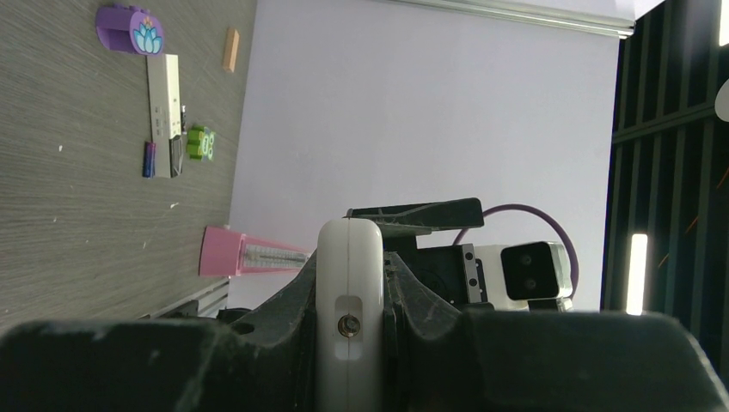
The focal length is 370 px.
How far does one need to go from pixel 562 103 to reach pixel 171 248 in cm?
93.7

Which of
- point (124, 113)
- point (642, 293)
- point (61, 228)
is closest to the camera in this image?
point (61, 228)

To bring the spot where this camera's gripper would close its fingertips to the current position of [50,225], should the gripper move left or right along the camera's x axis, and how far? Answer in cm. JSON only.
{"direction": "left", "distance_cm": 26.5}

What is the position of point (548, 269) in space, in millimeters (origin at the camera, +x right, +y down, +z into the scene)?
(134, 46, 268)

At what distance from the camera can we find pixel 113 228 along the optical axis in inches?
15.93

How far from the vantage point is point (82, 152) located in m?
0.344

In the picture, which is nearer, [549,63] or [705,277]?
[549,63]

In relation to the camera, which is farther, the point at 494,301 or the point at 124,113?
the point at 124,113

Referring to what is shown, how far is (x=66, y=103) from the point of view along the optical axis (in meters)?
0.317

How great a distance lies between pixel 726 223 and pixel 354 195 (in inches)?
80.86

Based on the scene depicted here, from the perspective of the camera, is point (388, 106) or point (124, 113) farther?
point (388, 106)

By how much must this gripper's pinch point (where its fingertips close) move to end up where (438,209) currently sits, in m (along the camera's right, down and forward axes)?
(0.056, -0.016, 0.117)

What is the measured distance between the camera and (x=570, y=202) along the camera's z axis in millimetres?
926

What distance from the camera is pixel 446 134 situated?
911 mm

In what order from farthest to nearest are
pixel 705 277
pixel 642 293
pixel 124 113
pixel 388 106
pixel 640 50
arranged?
pixel 640 50 → pixel 642 293 → pixel 705 277 → pixel 388 106 → pixel 124 113

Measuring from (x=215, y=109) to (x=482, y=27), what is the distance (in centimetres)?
68.3

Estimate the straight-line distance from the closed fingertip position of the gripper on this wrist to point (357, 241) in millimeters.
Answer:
58

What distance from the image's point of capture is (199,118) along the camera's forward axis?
0.601 m

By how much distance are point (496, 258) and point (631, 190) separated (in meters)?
2.544

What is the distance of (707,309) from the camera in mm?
1821

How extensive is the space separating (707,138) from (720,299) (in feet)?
2.639

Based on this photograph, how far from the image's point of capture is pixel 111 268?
40.8cm

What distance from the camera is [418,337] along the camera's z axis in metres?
0.062

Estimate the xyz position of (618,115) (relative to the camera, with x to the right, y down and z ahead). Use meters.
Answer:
(1.743, -0.628, 2.519)

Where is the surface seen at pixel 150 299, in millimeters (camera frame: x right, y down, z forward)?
(-293, 128, 504)

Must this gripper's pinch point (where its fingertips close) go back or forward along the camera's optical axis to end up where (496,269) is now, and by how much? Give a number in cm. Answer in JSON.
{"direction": "forward", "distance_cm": 14.3}

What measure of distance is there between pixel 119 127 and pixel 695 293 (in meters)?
2.507
